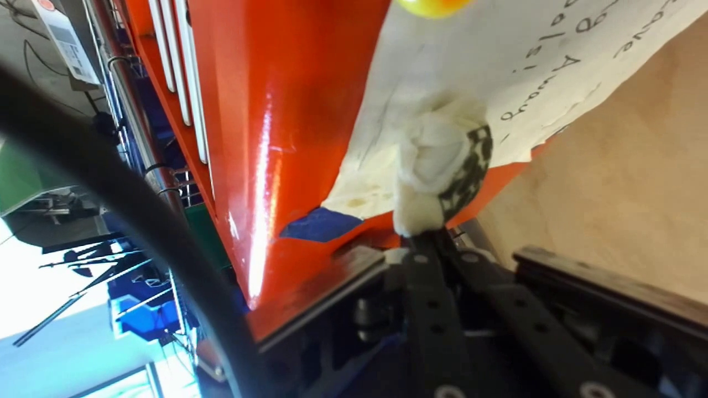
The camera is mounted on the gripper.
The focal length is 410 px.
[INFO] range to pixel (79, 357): 234.6 centimetres.
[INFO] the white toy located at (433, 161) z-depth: 14.3 centimetres.
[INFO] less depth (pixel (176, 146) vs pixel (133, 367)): Pixel (176, 146).
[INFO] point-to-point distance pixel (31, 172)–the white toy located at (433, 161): 133.4 centimetres.
